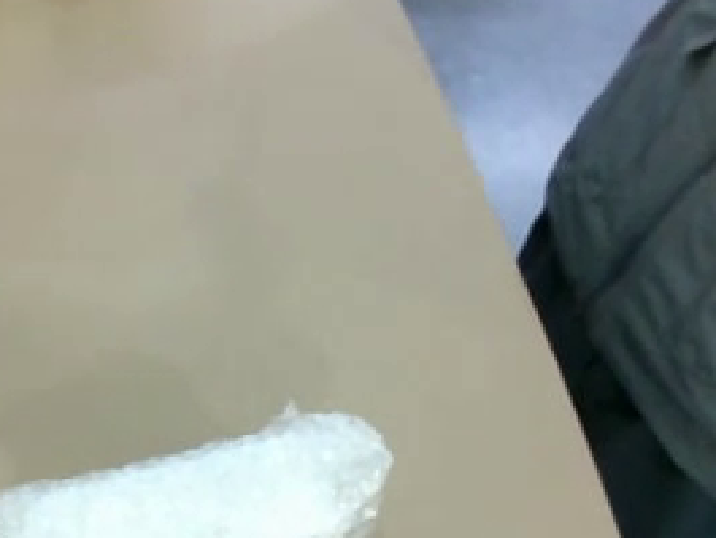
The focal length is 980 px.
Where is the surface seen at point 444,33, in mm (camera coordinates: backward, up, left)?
(-2087, 505, -194)

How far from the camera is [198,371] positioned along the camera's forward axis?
52.1cm

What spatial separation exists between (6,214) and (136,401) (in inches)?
5.77

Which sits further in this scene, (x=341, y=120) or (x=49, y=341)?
(x=341, y=120)

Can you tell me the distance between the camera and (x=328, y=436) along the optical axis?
425 millimetres

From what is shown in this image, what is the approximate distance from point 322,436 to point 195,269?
0.170 metres

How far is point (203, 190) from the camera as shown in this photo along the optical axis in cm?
59.2

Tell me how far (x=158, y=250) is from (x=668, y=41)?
1.197ft

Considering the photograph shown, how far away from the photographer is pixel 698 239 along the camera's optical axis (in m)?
0.610

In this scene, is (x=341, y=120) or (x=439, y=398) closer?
(x=439, y=398)

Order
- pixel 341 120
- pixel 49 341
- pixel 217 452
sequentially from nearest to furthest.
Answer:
pixel 217 452, pixel 49 341, pixel 341 120

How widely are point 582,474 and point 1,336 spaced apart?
328 mm

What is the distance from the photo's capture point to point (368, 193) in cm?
61.5

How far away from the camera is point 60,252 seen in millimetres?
547

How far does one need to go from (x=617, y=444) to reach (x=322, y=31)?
0.377 m

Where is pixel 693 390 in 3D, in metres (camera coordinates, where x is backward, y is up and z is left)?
(-0.630, -0.074, -0.225)

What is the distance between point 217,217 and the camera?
0.582 meters

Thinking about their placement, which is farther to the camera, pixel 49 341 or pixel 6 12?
pixel 6 12

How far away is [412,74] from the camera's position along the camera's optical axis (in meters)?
0.685

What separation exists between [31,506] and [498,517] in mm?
246

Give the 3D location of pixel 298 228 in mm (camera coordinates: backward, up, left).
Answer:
(-587, 24, 35)

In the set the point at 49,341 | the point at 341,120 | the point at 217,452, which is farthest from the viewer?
the point at 341,120

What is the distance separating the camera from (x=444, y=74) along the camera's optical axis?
2016 millimetres
